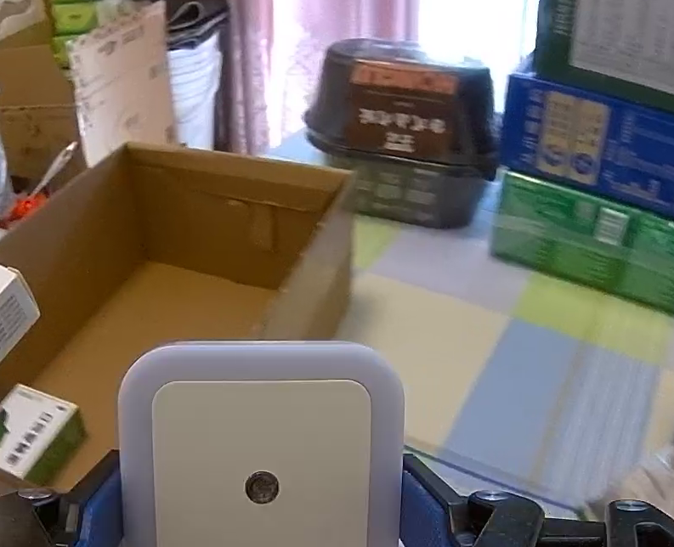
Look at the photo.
What distance separates the small green box at pixel <26, 431> from the white square night light at pixel <261, 474> (millimetres)? A rough figure will do.
~335 mm

Assess if the spot at pixel <223, 424> is at a larger distance from the camera than the small green box at pixel <26, 431>. Answer yes or no.
no

Say the depth of the cardboard box at pixel <229, 200>. Use millimetres. A rough figure will do.
~526 mm

Who's closer to the camera, the white square night light at pixel <261, 474> or the spot at pixel <517, 294>?
the white square night light at pixel <261, 474>

What's the camera's distance to the spot at pixel <152, 70> (millimetres)? A rough figure will do.
~1381 mm

Where along the depth axis is the spot at pixel <84, 285>, counting from the camera (millimetres)? A rough figure will do.
~510 mm

